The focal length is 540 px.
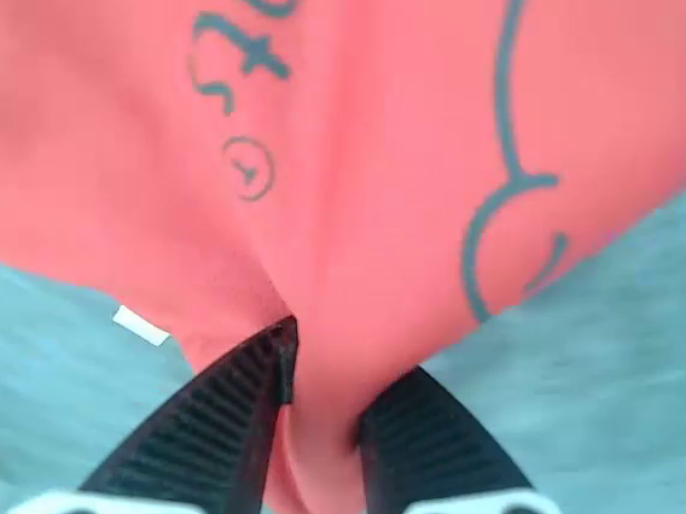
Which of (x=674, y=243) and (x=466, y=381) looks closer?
(x=674, y=243)

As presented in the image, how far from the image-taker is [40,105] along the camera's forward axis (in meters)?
0.138

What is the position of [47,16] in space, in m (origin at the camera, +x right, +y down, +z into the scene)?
(-0.069, -0.056, 0.128)

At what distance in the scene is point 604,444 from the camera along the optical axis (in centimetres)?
17.5

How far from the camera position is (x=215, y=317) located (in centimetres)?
15.5

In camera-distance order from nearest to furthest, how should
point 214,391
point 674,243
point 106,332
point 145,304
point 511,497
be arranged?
point 511,497, point 214,391, point 674,243, point 145,304, point 106,332

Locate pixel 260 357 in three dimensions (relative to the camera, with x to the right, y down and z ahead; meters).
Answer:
(-0.018, 0.022, 0.117)

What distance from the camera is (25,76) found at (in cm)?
13.5

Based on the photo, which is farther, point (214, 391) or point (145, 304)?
point (145, 304)

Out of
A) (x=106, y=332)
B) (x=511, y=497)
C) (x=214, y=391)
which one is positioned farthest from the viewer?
(x=106, y=332)

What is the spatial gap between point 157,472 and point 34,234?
9.2 cm

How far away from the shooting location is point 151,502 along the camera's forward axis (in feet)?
0.259

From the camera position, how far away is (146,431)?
0.304ft

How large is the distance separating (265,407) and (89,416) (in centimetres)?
13.6

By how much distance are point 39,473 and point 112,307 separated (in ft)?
0.351

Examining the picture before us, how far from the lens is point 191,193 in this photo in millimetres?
143

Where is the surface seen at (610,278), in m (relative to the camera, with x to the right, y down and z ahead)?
(0.072, 0.006, 0.145)

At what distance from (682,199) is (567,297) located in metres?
0.038

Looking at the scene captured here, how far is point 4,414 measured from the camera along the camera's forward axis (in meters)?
0.218

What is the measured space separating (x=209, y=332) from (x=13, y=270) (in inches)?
2.85

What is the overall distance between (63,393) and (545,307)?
174mm

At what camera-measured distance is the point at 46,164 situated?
14.2cm

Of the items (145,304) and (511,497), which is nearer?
(511,497)
